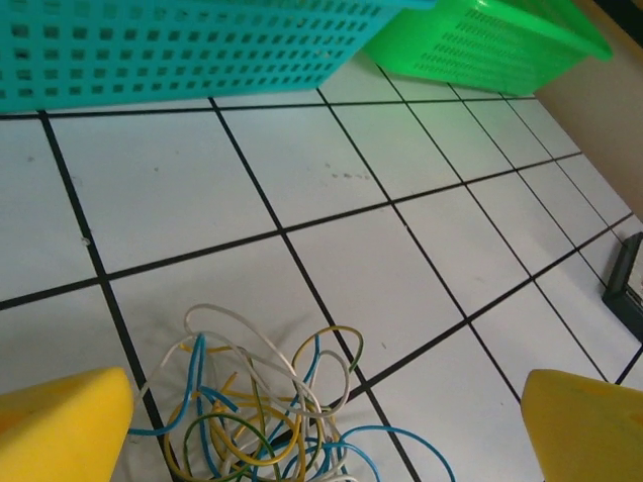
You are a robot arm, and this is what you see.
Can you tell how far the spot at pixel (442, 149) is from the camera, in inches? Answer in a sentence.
The distance from the camera to the spot at pixel (442, 149) is 14.8 inches.
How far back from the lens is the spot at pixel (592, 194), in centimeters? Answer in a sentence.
In camera coordinates, the spot at pixel (592, 194) has a depth of 48.1 centimeters.
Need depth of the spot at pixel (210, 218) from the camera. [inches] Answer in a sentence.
Seen from the camera, the spot at pixel (210, 218) lies at a depth of 8.8 inches.
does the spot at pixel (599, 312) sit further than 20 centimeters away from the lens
yep
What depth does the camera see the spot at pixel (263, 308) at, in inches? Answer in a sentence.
The camera sees the spot at pixel (263, 308) at a depth of 8.3 inches.
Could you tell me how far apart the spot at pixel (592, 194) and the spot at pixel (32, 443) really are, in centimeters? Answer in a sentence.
Measured in 3D, the distance from the spot at pixel (592, 194) to the spot at pixel (32, 443) is 56.8 centimeters.
